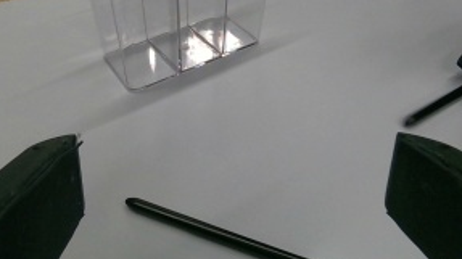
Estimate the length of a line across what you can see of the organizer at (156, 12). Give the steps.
True size ≈ 13.2 cm
Edge pixels: (95, 12), (263, 12)
Apparent size = 263 - 95 = 168 px
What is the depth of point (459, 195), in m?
0.07
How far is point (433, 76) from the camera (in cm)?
27.9
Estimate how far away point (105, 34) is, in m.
0.26
